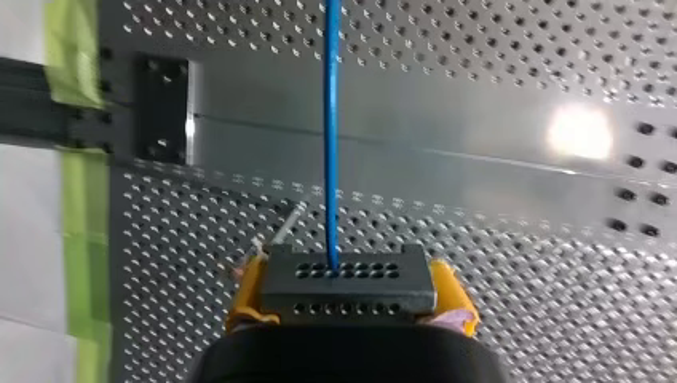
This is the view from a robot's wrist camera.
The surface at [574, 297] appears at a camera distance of 47.7 centimeters.
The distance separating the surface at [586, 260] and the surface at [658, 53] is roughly 19.5 centimeters.
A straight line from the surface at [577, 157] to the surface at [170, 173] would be 39.0 centimeters long.
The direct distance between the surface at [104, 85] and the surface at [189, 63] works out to 8.9 centimeters.
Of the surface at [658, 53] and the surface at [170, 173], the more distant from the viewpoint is the surface at [170, 173].
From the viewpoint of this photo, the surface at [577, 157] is 44.2 centimeters away.
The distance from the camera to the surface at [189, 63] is 44.9 centimeters.
